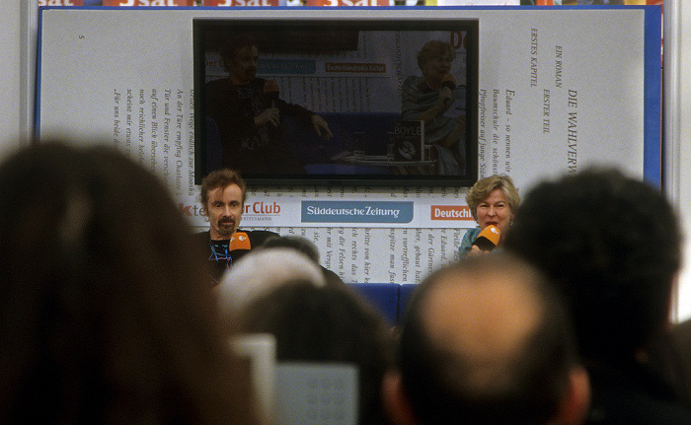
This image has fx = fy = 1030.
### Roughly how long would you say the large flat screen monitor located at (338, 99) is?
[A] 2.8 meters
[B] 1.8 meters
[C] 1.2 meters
C

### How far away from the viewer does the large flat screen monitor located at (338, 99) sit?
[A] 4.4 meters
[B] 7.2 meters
A

